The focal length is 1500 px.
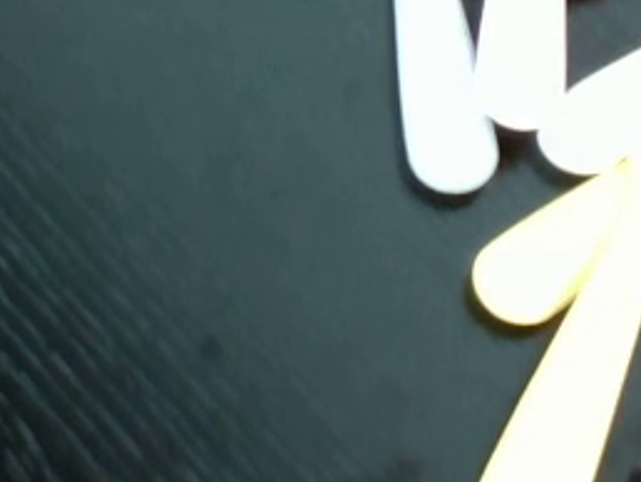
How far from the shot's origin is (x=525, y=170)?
377mm

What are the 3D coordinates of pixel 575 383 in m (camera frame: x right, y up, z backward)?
(0.056, -0.031, -0.347)

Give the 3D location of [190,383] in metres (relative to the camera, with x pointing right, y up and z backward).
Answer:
(-0.029, -0.032, -0.338)

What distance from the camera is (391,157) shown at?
1.225ft

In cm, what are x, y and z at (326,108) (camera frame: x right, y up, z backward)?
(0.2, 3.3, -37.6)

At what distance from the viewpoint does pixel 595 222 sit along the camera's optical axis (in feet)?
1.201

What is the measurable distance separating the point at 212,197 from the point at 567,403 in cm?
9.3

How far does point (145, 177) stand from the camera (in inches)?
14.15

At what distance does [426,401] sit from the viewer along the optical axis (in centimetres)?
34.7

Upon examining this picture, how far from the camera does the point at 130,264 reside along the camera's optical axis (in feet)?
1.143

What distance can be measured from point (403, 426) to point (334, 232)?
49 millimetres

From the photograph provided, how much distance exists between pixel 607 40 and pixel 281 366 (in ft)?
0.417

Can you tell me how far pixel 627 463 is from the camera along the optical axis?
349mm

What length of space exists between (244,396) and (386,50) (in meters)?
0.102

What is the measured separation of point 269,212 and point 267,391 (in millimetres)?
45

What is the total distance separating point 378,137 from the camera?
1.231ft

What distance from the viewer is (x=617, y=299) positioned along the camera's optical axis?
1.169 feet
